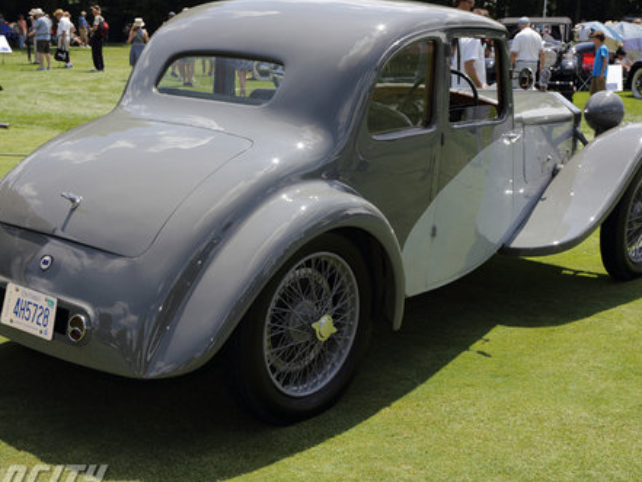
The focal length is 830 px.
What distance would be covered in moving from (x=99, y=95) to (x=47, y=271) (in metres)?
15.2

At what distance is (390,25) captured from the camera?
411 cm

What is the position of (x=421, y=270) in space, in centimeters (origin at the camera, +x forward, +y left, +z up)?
(438, -53, -15)

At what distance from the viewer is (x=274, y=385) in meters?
3.47

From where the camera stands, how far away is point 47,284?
3.35m

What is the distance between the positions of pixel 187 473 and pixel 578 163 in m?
3.71

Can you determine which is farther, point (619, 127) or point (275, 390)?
point (619, 127)

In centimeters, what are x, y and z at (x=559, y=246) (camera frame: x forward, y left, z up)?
(512, -148, -4)

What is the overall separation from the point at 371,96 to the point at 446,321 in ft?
5.51

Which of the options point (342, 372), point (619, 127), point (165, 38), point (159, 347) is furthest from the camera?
point (619, 127)

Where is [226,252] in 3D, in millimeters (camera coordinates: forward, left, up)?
(3288, 376, -46)

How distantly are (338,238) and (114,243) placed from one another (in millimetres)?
959

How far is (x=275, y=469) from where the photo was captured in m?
3.23

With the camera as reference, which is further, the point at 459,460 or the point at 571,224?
the point at 571,224

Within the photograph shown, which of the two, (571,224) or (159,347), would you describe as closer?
(159,347)

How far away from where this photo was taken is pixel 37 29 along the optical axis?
74.9 feet

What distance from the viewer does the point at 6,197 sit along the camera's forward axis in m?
3.74

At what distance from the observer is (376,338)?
4.74 m

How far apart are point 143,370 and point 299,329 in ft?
2.41

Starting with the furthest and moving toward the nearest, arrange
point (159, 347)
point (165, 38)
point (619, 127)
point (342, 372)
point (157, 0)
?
point (157, 0), point (619, 127), point (165, 38), point (342, 372), point (159, 347)

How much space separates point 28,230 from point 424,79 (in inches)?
83.3

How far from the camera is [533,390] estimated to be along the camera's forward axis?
4010 millimetres

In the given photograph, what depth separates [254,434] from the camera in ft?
11.5
